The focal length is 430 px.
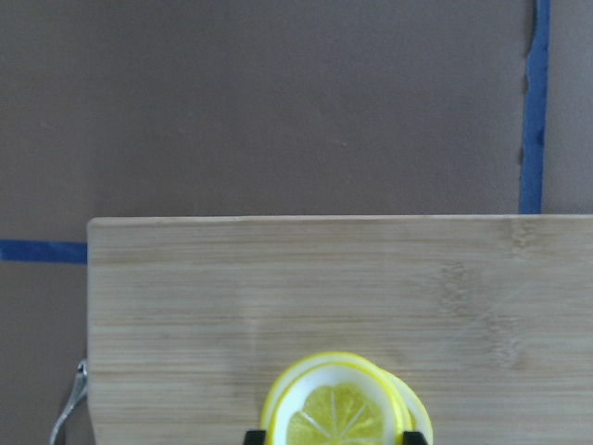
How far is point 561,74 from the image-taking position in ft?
0.657

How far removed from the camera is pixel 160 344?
0.187 m

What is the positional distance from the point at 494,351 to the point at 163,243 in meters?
0.151

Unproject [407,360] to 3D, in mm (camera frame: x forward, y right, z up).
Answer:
(186, 48, -60)

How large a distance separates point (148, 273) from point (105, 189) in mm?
49

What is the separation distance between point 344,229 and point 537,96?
0.112 m

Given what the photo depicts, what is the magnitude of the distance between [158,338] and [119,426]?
0.043 metres

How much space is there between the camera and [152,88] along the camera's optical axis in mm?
202

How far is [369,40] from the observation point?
0.201 metres

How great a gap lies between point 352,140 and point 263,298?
8.4cm

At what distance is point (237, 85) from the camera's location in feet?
0.663

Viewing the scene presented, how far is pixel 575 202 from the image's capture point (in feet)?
0.657

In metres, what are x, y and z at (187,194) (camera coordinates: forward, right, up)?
(0.202, -0.052, 0.013)

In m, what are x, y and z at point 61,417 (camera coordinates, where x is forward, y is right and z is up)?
(0.201, -0.111, -0.093)

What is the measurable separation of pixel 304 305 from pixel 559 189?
13.1cm

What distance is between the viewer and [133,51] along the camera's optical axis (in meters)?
0.202

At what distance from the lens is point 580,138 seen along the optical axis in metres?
0.200

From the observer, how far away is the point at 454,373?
18.6cm
